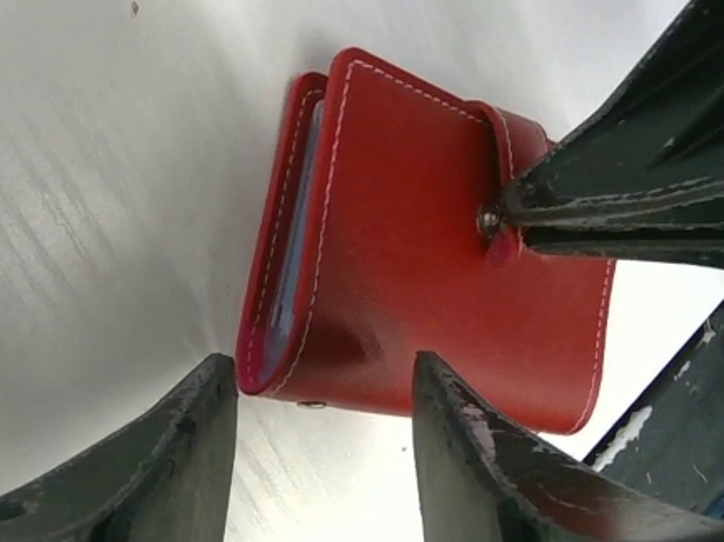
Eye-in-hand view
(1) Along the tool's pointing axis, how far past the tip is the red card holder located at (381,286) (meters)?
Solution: 0.020 meters
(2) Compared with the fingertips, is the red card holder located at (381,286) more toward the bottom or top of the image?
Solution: top
